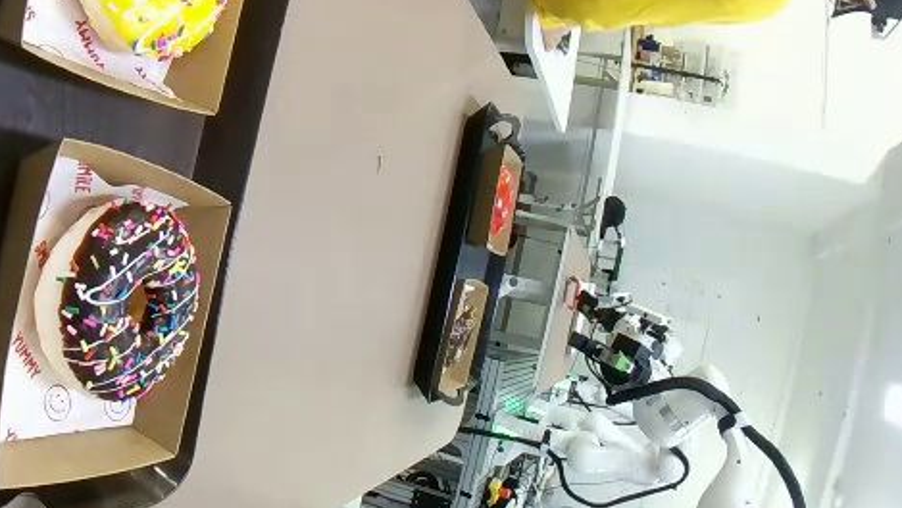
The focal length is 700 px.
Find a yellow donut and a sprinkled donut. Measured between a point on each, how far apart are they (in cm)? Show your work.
Yellow donut: at (150, 6), depth ≈ 26.6 cm
Sprinkled donut: at (116, 301), depth ≈ 28.6 cm
Offset in the image plane ≈ 12.7 cm
Depth offset = 28.6 − 26.6 = 2.0 cm
Distance = √(offset in the image plane² + depth offset²) = √(12.7² + 2.0²) = 12.9 cm
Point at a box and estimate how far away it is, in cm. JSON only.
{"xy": [74, 455], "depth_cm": 31.0}
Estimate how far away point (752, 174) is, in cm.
398.8
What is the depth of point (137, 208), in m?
0.30
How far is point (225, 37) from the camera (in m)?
0.33
